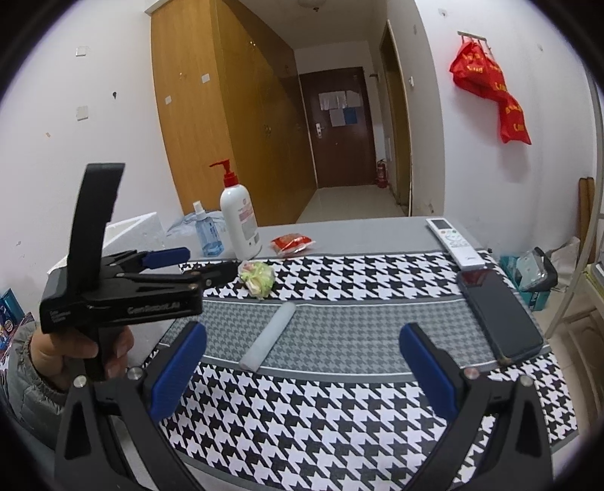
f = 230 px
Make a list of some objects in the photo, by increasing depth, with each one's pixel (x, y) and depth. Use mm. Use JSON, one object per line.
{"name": "white cylindrical tube", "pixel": [251, 361], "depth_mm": 231}
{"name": "white foam box", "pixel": [145, 232], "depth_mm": 271}
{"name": "white remote control", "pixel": [464, 255], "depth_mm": 312}
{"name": "green plastic wrapper", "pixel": [258, 277], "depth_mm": 347}
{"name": "white pump bottle", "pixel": [237, 209], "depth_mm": 407}
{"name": "red snack packet", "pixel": [288, 244], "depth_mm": 431}
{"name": "clear blue spray bottle", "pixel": [211, 244], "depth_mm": 497}
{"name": "wooden wardrobe", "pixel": [227, 86], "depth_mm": 1204}
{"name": "red fire extinguisher", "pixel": [382, 181], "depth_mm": 3398}
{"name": "brown door", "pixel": [344, 155], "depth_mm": 3545}

